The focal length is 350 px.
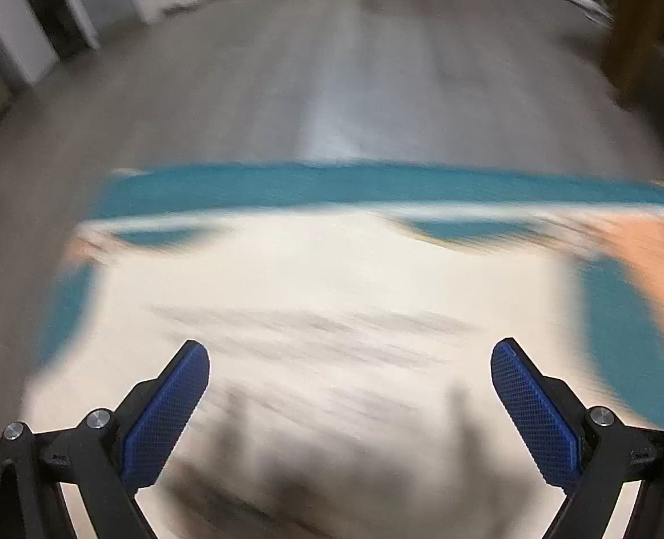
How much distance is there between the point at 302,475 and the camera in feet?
0.43

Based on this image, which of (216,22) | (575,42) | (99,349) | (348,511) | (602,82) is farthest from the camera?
(216,22)

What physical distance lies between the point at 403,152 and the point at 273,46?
0.53 m

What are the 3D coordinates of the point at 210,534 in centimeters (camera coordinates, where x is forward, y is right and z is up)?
(12.5, -6.0, -12.8)

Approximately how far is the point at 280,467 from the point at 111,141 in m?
0.84

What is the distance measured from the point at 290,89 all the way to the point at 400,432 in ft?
2.17

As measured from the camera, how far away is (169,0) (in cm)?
114.3

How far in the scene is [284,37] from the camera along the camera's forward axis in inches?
30.15

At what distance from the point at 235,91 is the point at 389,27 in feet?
1.37

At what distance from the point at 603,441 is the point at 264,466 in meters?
0.13

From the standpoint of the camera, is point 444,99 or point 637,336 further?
point 444,99

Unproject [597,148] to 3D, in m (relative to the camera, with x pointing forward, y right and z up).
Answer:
(0.449, 0.455, 0.203)

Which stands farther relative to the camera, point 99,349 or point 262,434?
point 99,349

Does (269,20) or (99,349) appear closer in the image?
(99,349)

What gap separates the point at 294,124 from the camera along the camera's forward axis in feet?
1.88

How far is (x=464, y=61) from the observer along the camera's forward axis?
1.975 ft

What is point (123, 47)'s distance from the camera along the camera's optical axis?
1.08 meters

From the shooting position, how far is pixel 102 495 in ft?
0.14

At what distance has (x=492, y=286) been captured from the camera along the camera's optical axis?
0.501 ft

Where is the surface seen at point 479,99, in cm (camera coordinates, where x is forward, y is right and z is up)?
(53.8, 26.3, 30.4)

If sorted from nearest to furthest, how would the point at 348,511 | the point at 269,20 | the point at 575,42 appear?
the point at 348,511, the point at 575,42, the point at 269,20

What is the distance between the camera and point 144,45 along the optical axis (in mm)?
1006

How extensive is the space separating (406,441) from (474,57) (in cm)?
75.6
